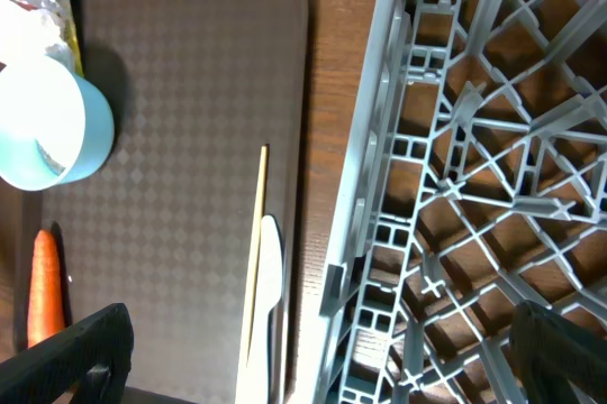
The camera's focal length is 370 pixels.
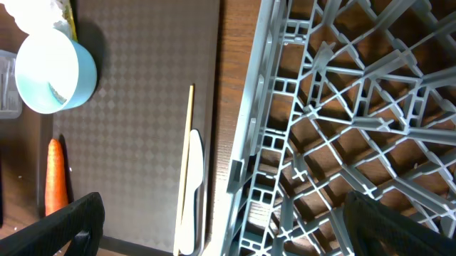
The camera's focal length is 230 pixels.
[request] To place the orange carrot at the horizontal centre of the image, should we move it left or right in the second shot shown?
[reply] right
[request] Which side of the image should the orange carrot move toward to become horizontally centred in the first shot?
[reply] right
